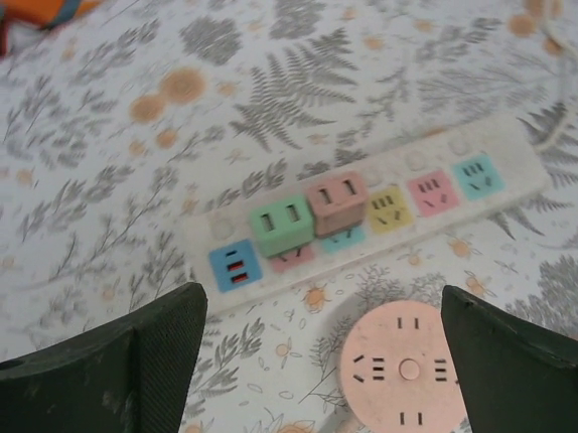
If a finger tracing straight across the picture must touch the white power strip before the pink cube at [338, 196], does it start from the left or right?
[A] right
[B] left
-> A
From the viewpoint of someone looking back toward the camera, is the white power strip right of the pink cube at [338, 196]?
[A] yes
[B] no
-> B
